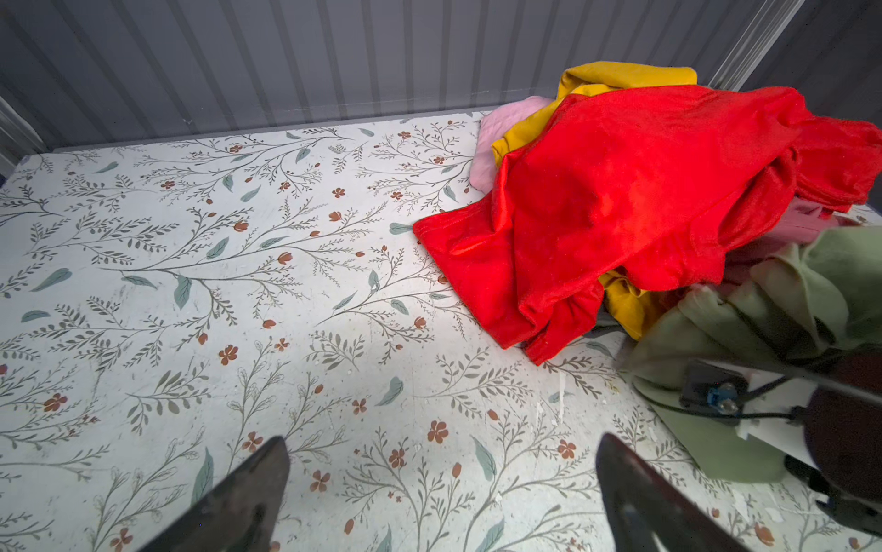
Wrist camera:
Q: lateral offset of the olive-green cloth @ (797, 317) from the gripper fingers? (Unit: millimeters) Reply in plain English.
A: Should be 223 millimeters to the right.
Q: Right or left: which way to slide the gripper toward the bright red cloth @ (653, 177)? Reply in plain English.
A: Right, as far as I can tell.
Q: Is it an upward or downward move in the gripper's image to point at the bright red cloth @ (653, 177)? Reply in plain English.
A: Shift up.
Q: How far forward must the end effector still travel before its fingertips draw level with the bright red cloth @ (653, 177)? (Unit: millimeters) Reply in plain English.
A: 189 millimeters.
